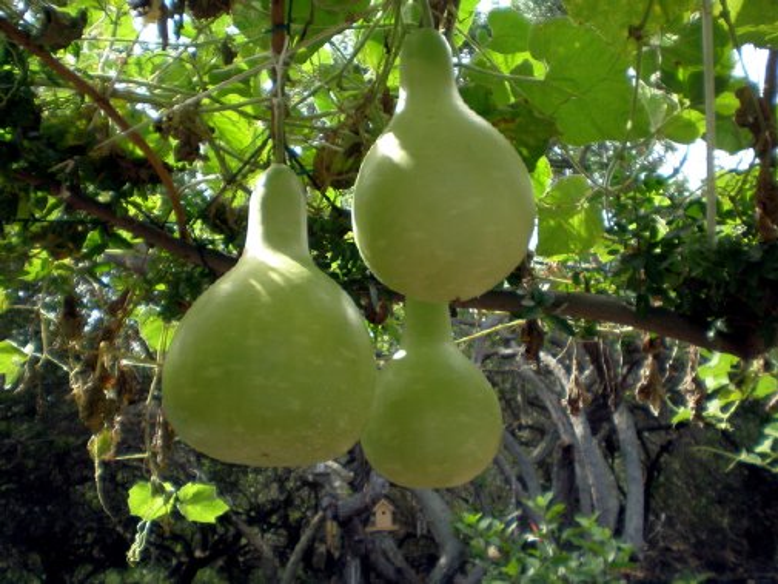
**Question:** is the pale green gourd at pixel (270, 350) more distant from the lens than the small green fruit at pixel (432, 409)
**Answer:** no

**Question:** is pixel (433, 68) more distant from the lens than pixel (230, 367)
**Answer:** yes

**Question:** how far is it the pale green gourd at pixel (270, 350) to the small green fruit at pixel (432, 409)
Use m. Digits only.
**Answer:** 0.36

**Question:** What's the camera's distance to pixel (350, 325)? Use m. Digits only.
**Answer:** 1.48

